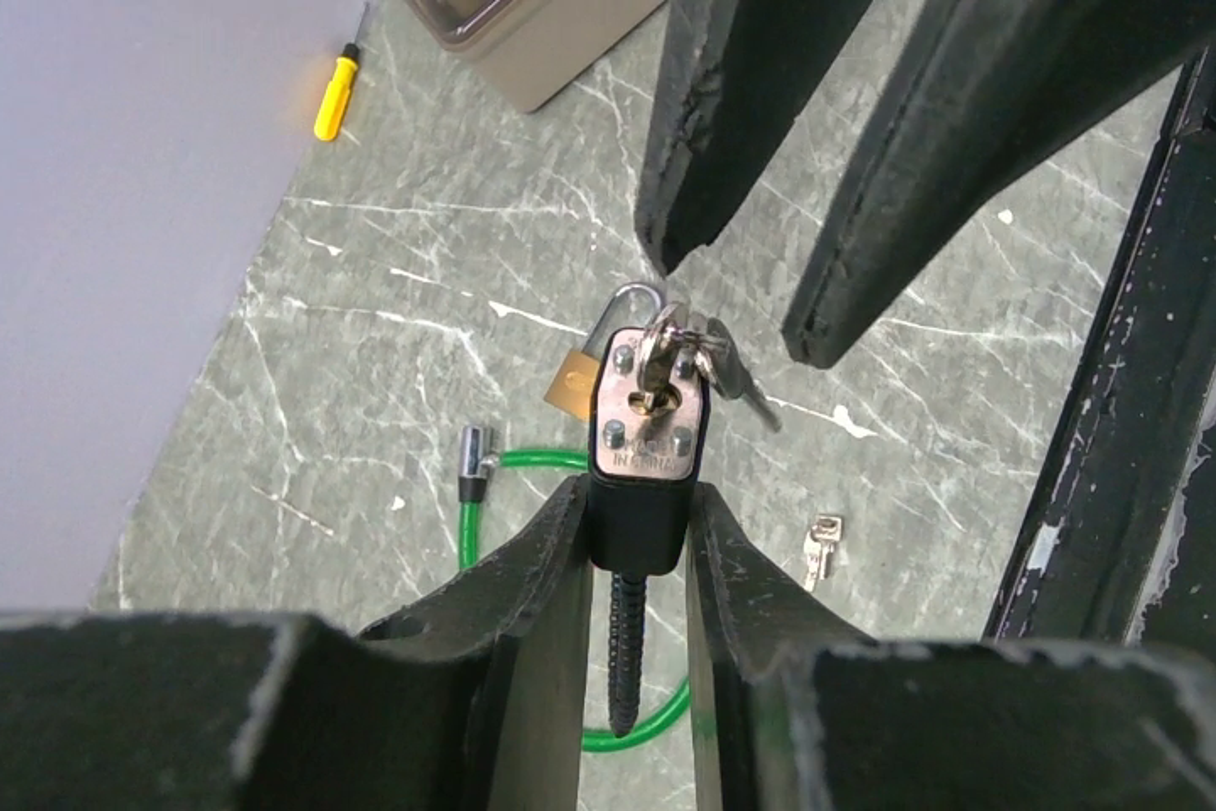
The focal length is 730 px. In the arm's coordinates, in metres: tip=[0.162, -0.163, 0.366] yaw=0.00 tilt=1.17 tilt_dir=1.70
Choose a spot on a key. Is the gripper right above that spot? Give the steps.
Key: at (722, 364)
Where the gripper would land: (647, 495)
Error right in the image ≈ 0.022 m
Error up in the image ≈ 0.018 m
Image right, in the arm's axes = (cos(yaw), sin(yaw)) = (cos(0.00), sin(0.00)) = (1.000, 0.000)
Image up, in the arm's axes = (-sin(yaw), cos(yaw)) = (0.000, 1.000)
Move = error right * image right + error up * image up = 0.022 * (1.000, 0.000) + 0.018 * (0.000, 1.000) = (0.022, 0.018) m
Goal = tip + move = (0.162, -0.163) + (0.022, 0.018) = (0.184, -0.145) m
Length of the move = sqrt(0.022^2 + 0.018^2) = 0.028 m
Lined up (within 0.02 m)? 0.028 >= 0.02, so no
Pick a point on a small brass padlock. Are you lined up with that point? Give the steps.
Small brass padlock: at (571, 387)
Where the gripper would land: (647, 495)
Error right in the image ≈ -0.181 m
Error up in the image ≈ 0.138 m
Image right, in the arm's axes = (cos(yaw), sin(yaw)) = (cos(0.00), sin(0.00)) = (1.000, 0.000)
Image up, in the arm's axes = (-sin(yaw), cos(yaw)) = (0.000, 1.000)
Move = error right * image right + error up * image up = -0.181 * (1.000, 0.000) + 0.138 * (0.000, 1.000) = (-0.181, 0.138) m
Goal = tip + move = (0.162, -0.163) + (-0.181, 0.138) = (-0.019, -0.025) m
Length of the move = sqrt((-0.181)^2 + 0.138^2) = 0.228 m
Lined up (within 0.02 m)? 0.228 >= 0.02, so no
